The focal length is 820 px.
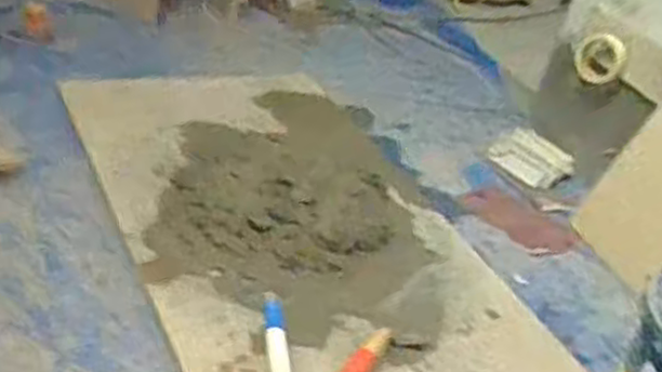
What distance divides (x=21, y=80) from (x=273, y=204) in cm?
76.4

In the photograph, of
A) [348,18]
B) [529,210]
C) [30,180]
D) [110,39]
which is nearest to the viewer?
[30,180]

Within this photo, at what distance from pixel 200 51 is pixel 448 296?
0.962m

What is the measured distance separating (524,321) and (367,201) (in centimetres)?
33.8

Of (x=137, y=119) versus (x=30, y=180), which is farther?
(x=137, y=119)

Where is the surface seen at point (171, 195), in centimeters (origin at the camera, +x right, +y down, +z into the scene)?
(-28.9, 1.6, 146.7)

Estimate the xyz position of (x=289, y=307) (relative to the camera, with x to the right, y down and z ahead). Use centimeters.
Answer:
(-6.6, 19.2, 128.6)

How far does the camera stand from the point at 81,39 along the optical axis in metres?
1.918

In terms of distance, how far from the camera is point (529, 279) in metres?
1.528

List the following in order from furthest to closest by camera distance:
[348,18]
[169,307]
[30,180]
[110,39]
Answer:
[348,18] → [110,39] → [30,180] → [169,307]

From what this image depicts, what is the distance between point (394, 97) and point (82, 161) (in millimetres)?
834

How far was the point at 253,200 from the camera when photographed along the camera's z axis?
4.644 feet

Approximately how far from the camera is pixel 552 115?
1.871 m

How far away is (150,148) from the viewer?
1624 millimetres

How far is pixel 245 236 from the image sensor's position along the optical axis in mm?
1374

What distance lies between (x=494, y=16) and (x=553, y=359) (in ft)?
4.406

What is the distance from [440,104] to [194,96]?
619mm

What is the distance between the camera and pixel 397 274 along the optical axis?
1.457 m

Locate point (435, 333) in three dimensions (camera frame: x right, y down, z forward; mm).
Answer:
(167, 240, 1350)

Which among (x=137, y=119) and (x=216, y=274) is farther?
(x=137, y=119)

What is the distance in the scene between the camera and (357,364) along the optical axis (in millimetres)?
1212

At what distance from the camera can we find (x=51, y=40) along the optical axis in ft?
6.239
